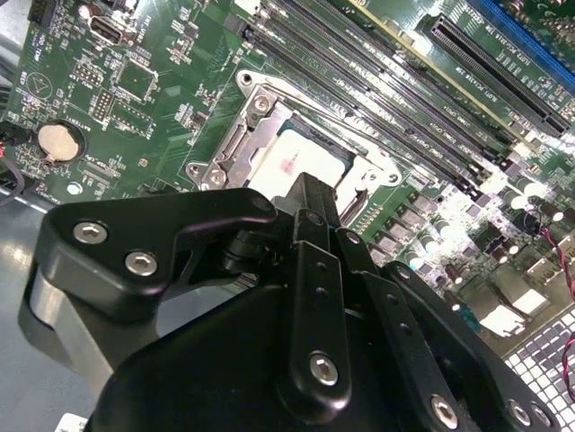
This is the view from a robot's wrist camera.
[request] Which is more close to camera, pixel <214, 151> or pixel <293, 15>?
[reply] pixel <293, 15>
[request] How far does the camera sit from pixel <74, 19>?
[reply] approx. 16.3 cm
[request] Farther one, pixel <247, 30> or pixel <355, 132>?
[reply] pixel <355, 132>
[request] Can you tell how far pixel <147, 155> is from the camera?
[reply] approx. 19.3 cm
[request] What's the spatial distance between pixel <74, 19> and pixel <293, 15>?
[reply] approx. 10.2 cm
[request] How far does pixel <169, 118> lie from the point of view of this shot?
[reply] approx. 18.4 cm
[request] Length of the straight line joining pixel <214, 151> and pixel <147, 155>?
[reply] approx. 3.7 cm
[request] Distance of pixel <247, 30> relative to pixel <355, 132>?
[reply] approx. 7.2 cm
